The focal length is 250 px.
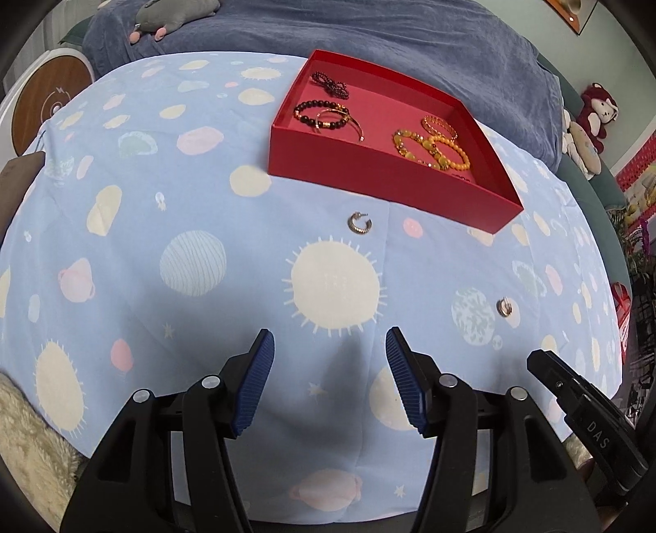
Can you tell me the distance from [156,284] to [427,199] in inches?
8.63

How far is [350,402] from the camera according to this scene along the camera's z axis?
13.3 centimetres

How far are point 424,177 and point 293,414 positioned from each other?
7.42 inches

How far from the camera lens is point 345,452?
117mm

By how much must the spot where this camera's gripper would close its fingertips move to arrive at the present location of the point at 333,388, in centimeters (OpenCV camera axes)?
(0.3, 3.6, 0.4)

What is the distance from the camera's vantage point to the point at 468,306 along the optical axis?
0.183 meters

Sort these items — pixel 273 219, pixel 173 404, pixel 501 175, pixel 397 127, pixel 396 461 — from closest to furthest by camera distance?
pixel 173 404 < pixel 396 461 < pixel 273 219 < pixel 501 175 < pixel 397 127

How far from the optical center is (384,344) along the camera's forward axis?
154mm

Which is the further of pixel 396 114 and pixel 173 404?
pixel 396 114

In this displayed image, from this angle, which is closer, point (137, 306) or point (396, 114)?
point (137, 306)

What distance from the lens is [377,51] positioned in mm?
623

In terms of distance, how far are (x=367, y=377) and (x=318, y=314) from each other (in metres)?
0.049

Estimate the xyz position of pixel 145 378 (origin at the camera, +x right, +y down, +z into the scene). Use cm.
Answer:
(-10.7, 6.5, 10.8)

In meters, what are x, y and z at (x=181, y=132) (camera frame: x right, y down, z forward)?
(-0.149, -0.135, 0.196)

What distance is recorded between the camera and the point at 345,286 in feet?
0.543

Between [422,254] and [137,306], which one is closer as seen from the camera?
[137,306]

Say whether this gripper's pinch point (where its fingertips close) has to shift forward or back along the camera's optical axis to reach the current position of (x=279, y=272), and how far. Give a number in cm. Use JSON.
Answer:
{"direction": "forward", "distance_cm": 2.8}

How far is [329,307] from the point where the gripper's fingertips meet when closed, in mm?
28

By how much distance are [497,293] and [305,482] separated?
0.714ft

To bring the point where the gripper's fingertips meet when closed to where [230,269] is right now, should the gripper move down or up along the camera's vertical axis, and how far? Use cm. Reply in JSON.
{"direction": "up", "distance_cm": 3.2}

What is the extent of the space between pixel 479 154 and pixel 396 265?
0.713 feet

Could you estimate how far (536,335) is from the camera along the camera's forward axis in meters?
0.190

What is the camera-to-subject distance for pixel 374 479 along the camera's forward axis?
11.1cm

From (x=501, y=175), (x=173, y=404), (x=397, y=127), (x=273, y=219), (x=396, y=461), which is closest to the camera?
(x=173, y=404)

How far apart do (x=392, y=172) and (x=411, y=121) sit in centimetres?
18.9

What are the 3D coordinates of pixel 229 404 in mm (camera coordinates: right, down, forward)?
(-31, 44, 67)

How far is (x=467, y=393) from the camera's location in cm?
6.4
